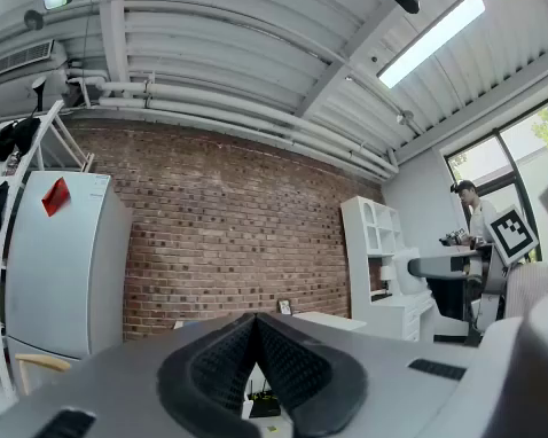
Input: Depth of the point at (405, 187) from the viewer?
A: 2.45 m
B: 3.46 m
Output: A
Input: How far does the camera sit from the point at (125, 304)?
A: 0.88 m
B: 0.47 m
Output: A
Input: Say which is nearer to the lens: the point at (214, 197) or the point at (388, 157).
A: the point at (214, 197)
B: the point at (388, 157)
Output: A
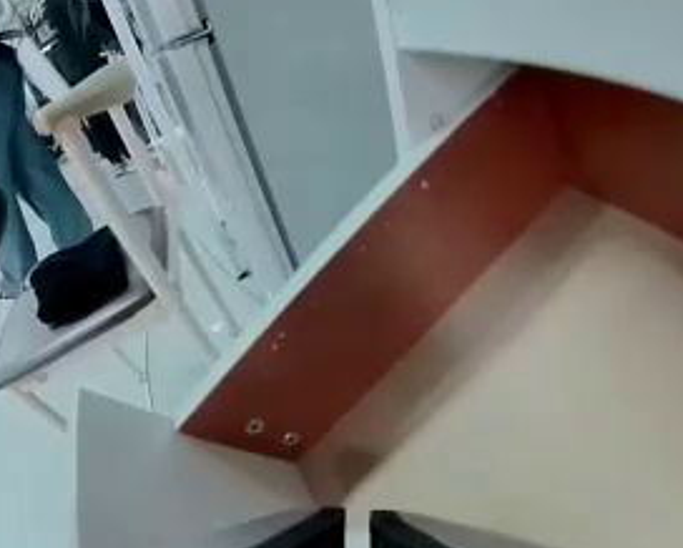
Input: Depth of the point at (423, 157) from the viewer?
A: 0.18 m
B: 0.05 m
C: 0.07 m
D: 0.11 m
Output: A
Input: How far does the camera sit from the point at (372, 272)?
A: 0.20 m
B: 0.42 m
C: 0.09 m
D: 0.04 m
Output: A
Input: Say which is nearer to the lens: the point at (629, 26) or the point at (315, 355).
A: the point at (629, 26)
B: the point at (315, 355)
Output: A
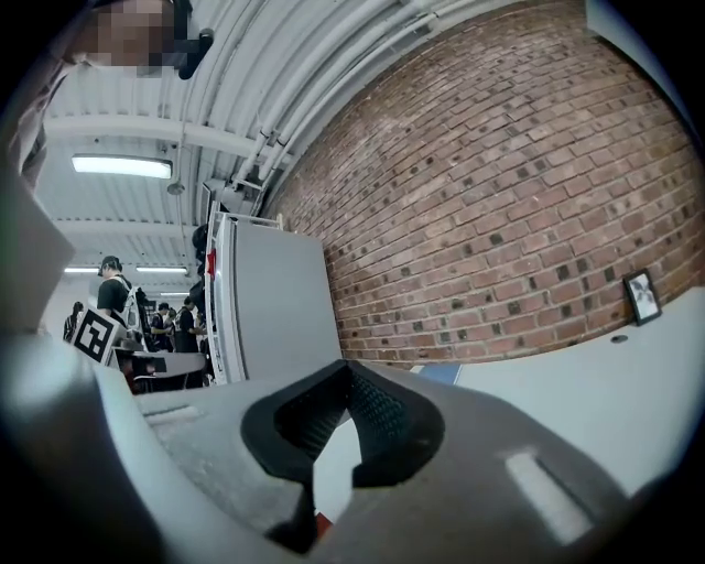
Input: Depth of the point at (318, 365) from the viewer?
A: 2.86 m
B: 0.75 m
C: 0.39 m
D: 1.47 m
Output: B
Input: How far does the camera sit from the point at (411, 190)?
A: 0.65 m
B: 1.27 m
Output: A
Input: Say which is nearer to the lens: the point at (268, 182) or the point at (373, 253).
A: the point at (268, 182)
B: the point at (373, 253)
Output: B
